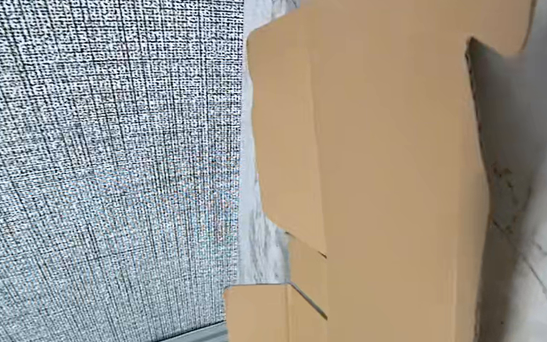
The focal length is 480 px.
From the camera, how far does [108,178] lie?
636mm

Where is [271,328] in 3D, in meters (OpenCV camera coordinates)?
(0.004, 0.115, 0.394)

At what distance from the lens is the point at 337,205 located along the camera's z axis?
26.8 centimetres

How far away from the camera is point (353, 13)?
20.1cm

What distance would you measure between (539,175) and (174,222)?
643 millimetres

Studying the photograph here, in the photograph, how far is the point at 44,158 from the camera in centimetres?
59.1

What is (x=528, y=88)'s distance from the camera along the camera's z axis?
117 mm

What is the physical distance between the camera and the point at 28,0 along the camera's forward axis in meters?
0.459

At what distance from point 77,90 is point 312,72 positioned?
34.4 cm

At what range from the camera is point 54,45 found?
493 millimetres

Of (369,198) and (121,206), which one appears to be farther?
(121,206)

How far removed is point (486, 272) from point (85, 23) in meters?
0.434

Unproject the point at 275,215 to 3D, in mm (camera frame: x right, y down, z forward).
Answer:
(5, 26, 318)

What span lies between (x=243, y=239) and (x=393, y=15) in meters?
0.518

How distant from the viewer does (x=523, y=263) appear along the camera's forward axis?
0.132 m

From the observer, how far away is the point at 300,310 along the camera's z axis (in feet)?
1.212

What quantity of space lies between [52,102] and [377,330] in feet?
1.377

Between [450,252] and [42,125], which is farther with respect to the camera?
[42,125]

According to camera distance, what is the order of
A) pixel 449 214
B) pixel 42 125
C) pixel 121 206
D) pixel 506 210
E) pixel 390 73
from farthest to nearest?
pixel 121 206 → pixel 42 125 → pixel 390 73 → pixel 449 214 → pixel 506 210

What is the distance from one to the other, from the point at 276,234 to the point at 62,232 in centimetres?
33.6

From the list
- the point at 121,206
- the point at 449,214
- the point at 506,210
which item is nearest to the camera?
the point at 506,210

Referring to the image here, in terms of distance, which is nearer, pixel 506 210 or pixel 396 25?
pixel 506 210

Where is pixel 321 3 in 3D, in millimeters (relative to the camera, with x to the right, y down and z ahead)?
(25, -77, 233)
